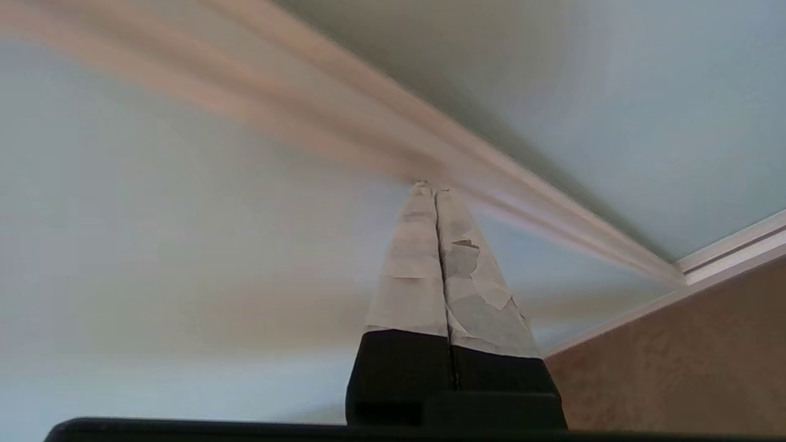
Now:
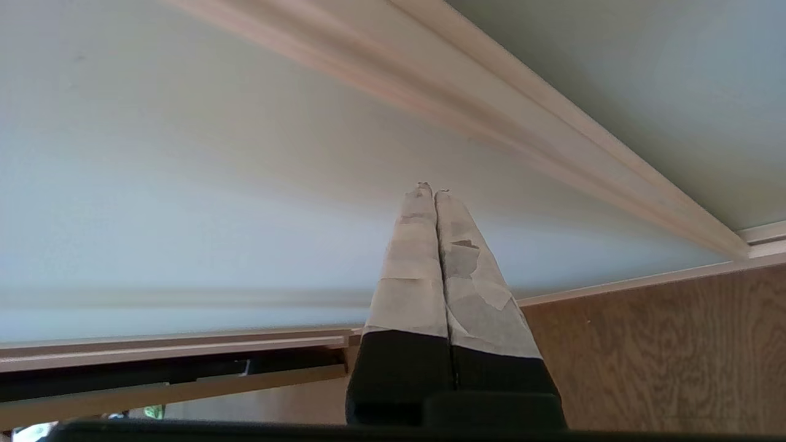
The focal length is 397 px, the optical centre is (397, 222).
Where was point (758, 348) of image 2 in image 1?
[653, 390]
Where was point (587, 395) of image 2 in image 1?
out of view
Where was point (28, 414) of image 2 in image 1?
out of view
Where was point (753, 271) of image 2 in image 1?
[632, 323]
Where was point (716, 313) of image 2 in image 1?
[617, 365]
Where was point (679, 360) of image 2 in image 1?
[600, 414]
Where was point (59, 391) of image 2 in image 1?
out of view
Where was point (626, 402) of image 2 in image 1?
out of view
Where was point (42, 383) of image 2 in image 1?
out of view
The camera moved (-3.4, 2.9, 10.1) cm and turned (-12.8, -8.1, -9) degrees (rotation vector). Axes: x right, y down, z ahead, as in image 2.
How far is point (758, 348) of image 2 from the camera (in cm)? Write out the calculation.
Same point in image 1: (653, 390)
Lens distortion: small
Corrected for the turn = (653, 390) rotated by (12.8, 8.1, 9) degrees = (691, 346)
Parallax in x = 691 - 758 = -67 px
Pixels from centre = 691 - 397 = 294 px
Depth = (focal length * move right - pixels from centre * move ahead) / parallax = (397 * (-3.4) - 294 * 10.1) / (-67) = (-1349.8 - 2969.4) / (-67) = -4319.2 / (-67) = 64.5 cm
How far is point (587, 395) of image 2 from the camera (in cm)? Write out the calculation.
Same point in image 1: out of view, so can't triangulate
Depth by eye: about 81.0 cm
